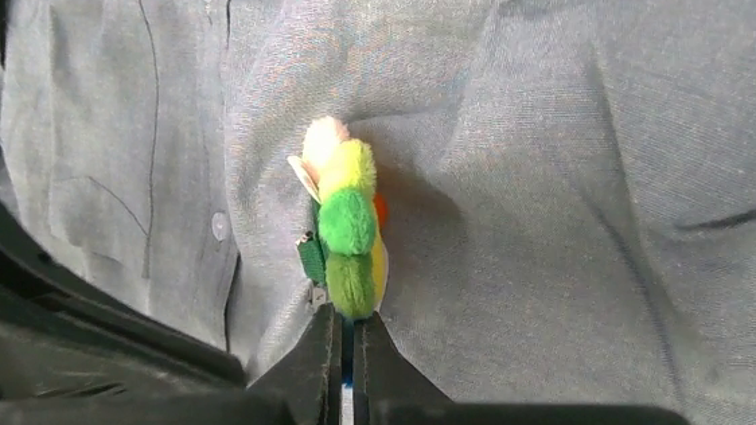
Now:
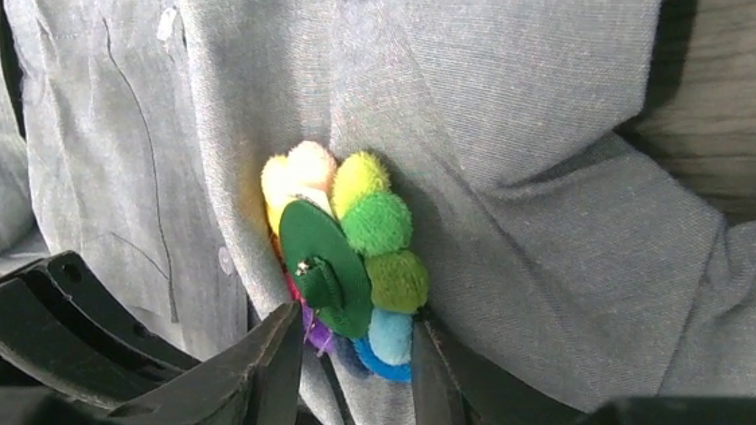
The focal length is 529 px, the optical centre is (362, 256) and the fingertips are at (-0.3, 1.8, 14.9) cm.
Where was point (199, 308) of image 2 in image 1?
[177, 268]
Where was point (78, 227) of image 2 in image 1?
[51, 165]
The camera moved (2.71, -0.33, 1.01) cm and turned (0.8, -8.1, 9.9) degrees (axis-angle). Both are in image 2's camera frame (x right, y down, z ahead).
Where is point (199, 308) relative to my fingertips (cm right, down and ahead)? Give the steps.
Match in image 1: (177, 268)
Lens distortion: small
With the camera's turn undone = (177, 268) rotated by (-0.8, 8.1, -9.9) degrees = (262, 299)
Disparity in x = 262 - 199 = 63 px
Pixels from centre = 262 - 362 = -100 px
Depth = (focal length * move right - pixels from centre * move ahead) / disparity = (529 * 2.71 - (-100) * 1.01) / 63 = (1433.59 - (-101)) / 63 = 1534.59 / 63 = 24.4 cm
Right of the camera = (x - centre x) * depth / focal length = (199 - 362) * 24.4 / 529 = -7.5 cm
Down from the camera = (y - centre y) * depth / focal length = (308 - 256) * 24.4 / 529 = 2.4 cm
From the fingertips = (right, down, depth) - fingertips = (-7.5, 2.4, 24.4) - (-0.3, 1.8, 14.9) = (-7.2, 0.6, 9.5) cm
Between the fingers? no
